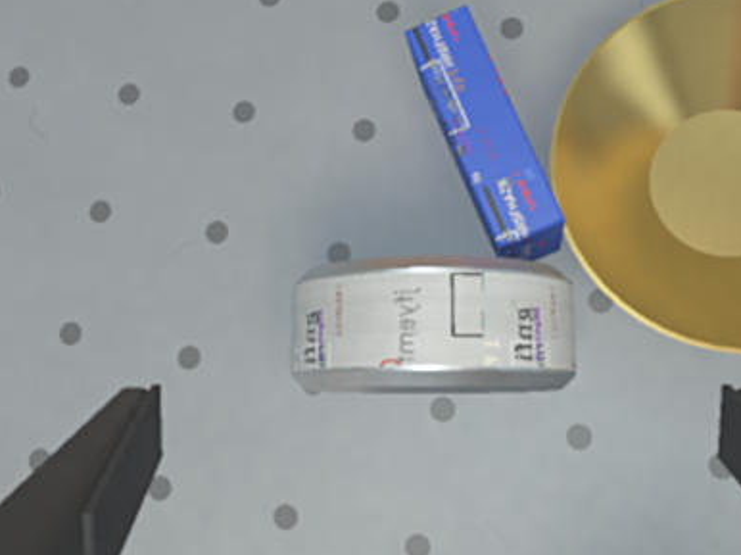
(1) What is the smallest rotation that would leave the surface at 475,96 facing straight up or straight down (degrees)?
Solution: 0
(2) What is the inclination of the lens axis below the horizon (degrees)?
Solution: 79
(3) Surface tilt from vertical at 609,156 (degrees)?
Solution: 50
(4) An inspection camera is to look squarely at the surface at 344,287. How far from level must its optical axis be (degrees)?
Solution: 60
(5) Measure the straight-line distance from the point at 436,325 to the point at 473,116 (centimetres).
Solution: 7
